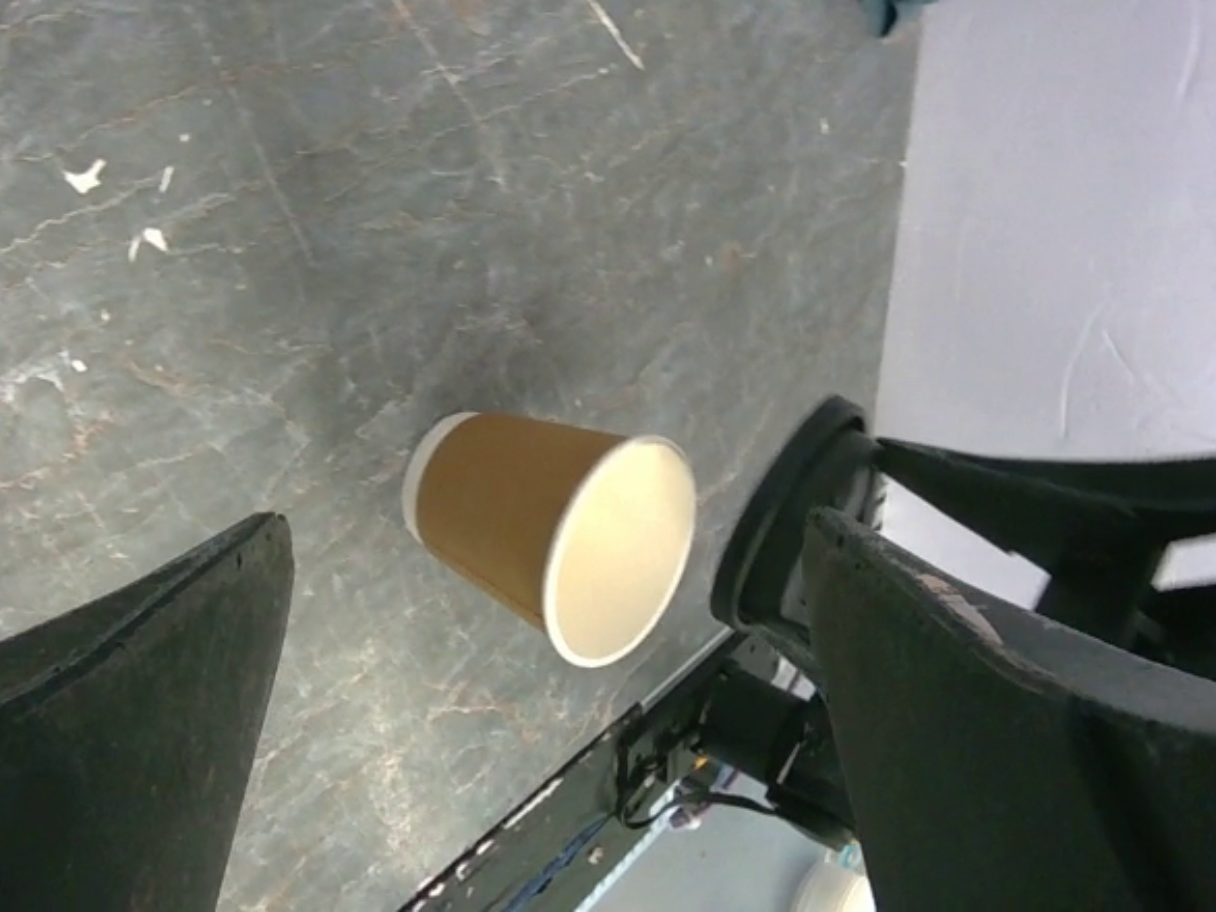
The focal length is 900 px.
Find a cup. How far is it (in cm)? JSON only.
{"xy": [549, 506], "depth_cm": 29.9}
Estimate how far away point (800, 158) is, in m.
0.548
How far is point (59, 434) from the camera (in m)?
0.252
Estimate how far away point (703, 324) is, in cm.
50.6
